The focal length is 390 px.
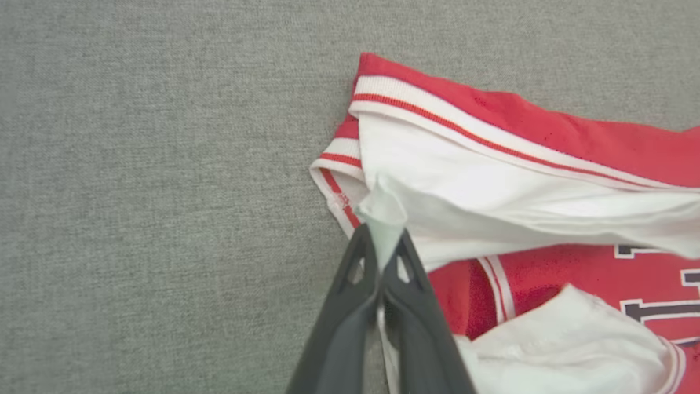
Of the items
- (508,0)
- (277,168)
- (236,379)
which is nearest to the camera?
(236,379)

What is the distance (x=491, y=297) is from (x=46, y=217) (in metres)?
0.175

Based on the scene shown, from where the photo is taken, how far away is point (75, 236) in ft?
0.468

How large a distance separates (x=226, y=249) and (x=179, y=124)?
56mm

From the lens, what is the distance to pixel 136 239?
5.74 inches

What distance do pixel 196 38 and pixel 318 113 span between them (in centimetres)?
6.3

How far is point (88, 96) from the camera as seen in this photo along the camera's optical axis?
158 millimetres

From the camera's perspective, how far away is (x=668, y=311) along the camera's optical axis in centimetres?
17.9

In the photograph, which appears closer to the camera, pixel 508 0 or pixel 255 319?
pixel 255 319

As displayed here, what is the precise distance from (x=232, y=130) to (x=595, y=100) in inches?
7.45

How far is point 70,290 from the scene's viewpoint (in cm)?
13.8

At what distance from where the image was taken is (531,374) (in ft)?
0.433

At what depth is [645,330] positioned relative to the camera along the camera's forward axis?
0.153 meters

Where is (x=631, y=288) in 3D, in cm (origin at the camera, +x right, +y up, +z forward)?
(13.6, -4.4, 17.7)

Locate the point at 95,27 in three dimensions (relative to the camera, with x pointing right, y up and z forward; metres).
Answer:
(-0.110, 0.073, 0.168)

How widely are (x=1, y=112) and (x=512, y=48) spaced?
234 mm

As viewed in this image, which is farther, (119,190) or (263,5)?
(263,5)

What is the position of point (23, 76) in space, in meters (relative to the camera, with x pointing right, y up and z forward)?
(-0.132, 0.049, 0.156)

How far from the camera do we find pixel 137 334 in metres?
0.138

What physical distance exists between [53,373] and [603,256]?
231mm

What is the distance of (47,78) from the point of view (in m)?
0.158

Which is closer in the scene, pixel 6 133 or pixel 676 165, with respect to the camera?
pixel 6 133

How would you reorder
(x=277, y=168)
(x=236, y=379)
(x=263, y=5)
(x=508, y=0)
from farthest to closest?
(x=508, y=0) > (x=263, y=5) > (x=277, y=168) > (x=236, y=379)
